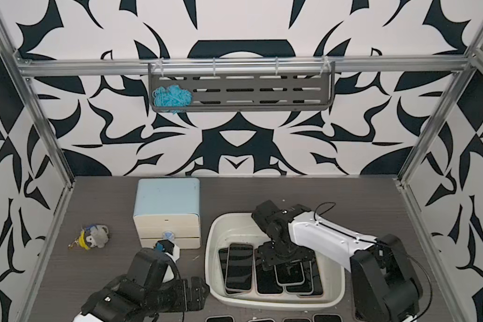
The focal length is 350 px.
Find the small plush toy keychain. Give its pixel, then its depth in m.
(95, 237), 1.009 m
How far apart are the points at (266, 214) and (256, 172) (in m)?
0.457
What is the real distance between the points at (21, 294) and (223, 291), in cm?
57.5
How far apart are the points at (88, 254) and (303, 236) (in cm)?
63.8
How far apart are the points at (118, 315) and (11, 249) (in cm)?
57.9
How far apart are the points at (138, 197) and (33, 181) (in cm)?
35.1
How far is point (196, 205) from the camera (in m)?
0.944
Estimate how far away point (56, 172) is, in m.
1.208
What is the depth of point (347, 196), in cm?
125.7
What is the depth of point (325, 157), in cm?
121.6
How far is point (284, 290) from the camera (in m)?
0.943
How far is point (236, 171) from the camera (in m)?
1.243
